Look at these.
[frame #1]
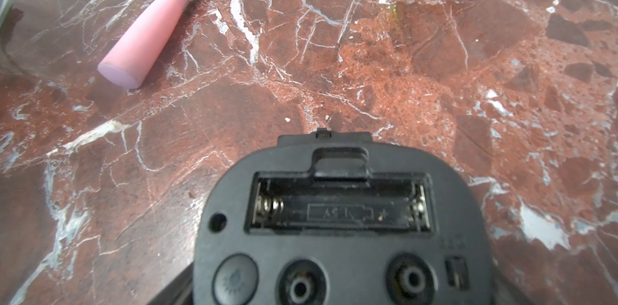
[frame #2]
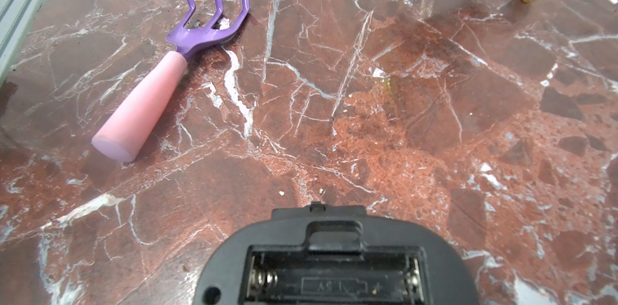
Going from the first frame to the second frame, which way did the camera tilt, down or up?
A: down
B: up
B: up
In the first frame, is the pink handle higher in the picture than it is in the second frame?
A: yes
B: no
A: yes
